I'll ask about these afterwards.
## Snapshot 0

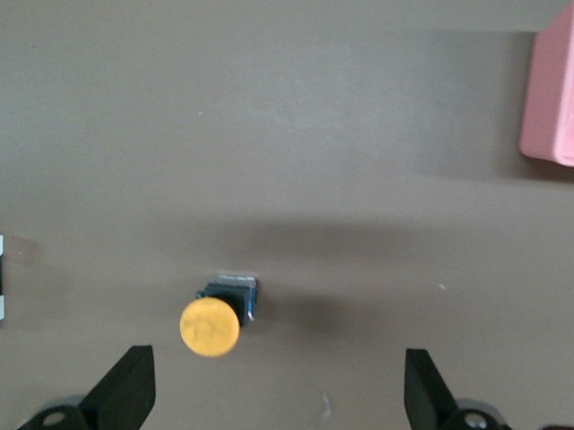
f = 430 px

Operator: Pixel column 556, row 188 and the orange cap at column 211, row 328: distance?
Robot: about 27.7 centimeters
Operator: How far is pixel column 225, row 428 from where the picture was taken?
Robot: about 37.1 centimeters
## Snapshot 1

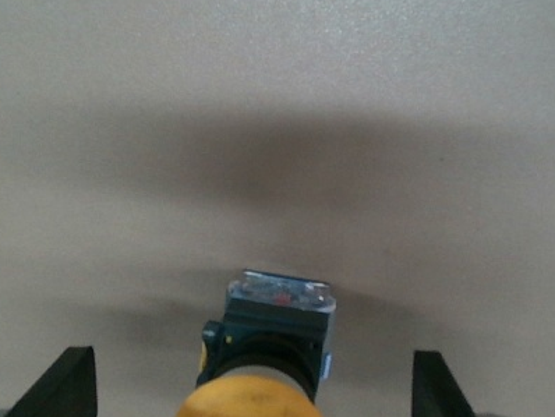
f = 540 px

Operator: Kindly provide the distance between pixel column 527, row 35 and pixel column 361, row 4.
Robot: about 5.6 centimeters
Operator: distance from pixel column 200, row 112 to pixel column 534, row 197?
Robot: about 12.0 centimeters
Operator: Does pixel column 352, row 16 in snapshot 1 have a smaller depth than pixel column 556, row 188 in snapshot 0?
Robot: yes
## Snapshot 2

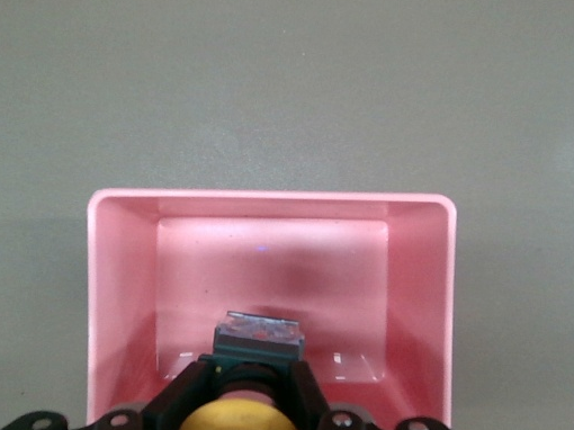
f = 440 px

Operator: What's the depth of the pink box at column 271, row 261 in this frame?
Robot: about 23.8 centimeters
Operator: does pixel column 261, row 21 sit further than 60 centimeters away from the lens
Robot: no
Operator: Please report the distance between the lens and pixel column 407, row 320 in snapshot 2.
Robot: about 21.2 centimeters
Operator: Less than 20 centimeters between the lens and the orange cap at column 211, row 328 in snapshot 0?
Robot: no
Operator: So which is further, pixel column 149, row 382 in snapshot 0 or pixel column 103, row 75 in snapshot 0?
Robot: pixel column 103, row 75 in snapshot 0
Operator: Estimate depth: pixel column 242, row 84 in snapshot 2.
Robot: about 24.1 centimeters
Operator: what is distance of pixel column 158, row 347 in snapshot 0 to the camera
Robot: about 36.9 centimeters
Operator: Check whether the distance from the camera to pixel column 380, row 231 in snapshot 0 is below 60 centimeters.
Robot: yes
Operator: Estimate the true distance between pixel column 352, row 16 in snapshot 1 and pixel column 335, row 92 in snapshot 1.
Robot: about 2.6 centimeters
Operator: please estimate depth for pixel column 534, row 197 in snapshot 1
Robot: about 18.4 centimeters
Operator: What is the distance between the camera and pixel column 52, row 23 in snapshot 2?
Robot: about 23.7 centimeters
